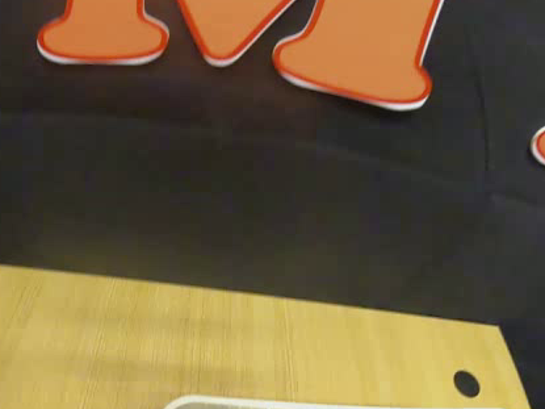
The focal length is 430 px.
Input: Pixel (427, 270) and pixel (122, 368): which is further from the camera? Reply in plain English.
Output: Pixel (427, 270) is more distant.
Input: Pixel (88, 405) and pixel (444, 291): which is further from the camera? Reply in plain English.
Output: Pixel (444, 291) is more distant.
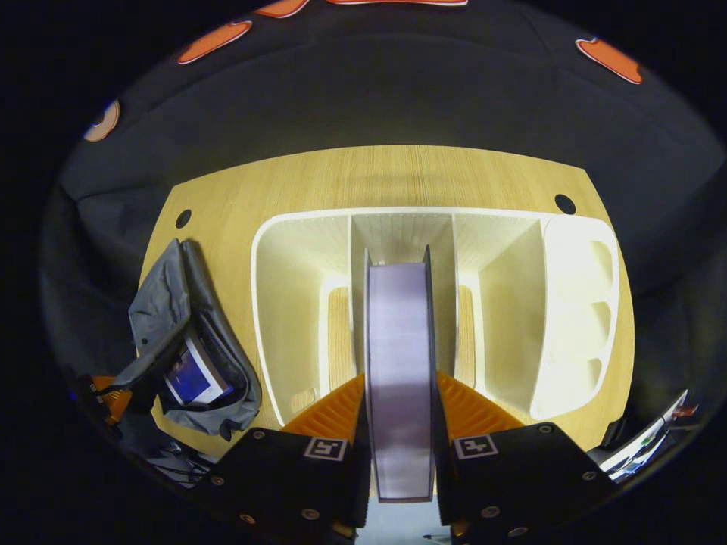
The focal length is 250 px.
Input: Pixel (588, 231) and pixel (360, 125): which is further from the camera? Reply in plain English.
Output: Pixel (360, 125) is more distant.
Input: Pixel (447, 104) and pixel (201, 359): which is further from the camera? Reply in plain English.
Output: Pixel (201, 359) is more distant.
